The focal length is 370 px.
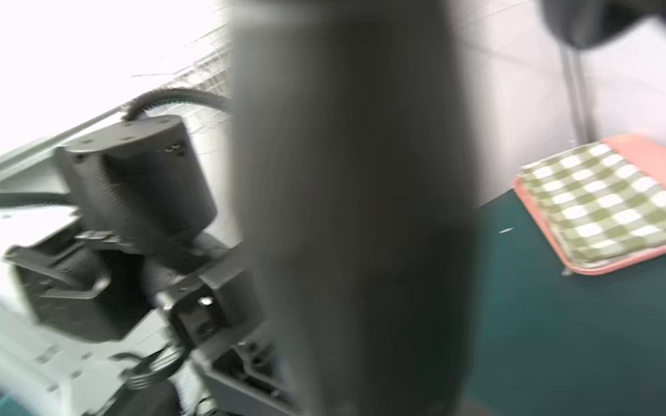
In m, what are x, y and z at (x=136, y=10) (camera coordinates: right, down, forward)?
(-0.282, -0.269, 0.599)

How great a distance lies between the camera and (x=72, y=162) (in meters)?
0.218

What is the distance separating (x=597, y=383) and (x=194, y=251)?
35.9cm

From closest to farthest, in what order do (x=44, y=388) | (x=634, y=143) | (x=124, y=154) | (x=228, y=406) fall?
(x=228, y=406) < (x=124, y=154) < (x=44, y=388) < (x=634, y=143)

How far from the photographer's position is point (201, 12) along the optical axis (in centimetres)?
60.0

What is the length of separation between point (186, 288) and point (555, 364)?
353 millimetres

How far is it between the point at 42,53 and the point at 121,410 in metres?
0.509

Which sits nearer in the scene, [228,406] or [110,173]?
[228,406]

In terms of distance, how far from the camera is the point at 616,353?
0.320 metres

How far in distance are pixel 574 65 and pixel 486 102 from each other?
0.547 ft

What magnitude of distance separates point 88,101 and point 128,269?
49.6 centimetres

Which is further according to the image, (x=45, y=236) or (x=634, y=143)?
(x=634, y=143)

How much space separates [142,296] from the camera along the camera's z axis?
0.251 m

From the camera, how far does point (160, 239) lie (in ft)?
0.717

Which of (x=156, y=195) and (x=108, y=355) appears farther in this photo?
(x=108, y=355)

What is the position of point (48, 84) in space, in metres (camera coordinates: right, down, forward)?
(-0.420, -0.171, 0.626)

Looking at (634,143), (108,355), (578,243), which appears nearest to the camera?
(108,355)

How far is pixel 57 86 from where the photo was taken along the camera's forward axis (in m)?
0.627

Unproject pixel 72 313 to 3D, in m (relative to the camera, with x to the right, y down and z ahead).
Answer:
(-0.164, 0.064, 0.260)

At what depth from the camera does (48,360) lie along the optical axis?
0.358 meters

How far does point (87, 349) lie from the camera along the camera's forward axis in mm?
377

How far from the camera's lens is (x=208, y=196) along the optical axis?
8.83 inches

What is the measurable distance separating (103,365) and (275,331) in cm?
40.3
